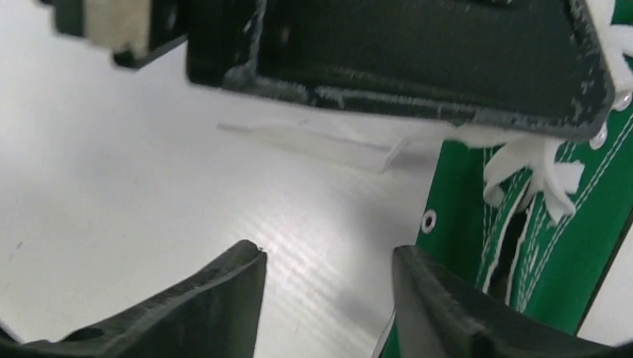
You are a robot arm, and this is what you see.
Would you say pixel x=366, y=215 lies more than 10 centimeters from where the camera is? Yep
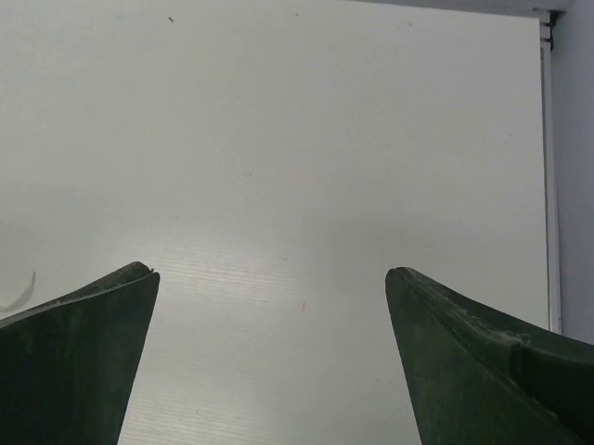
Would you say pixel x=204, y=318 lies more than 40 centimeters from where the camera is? Yep
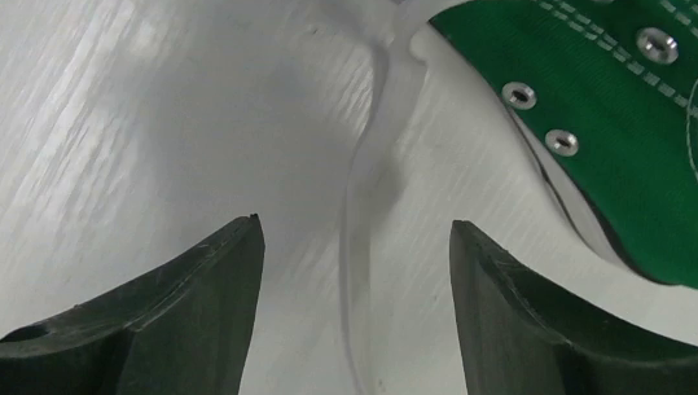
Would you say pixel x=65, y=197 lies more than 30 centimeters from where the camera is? Nope
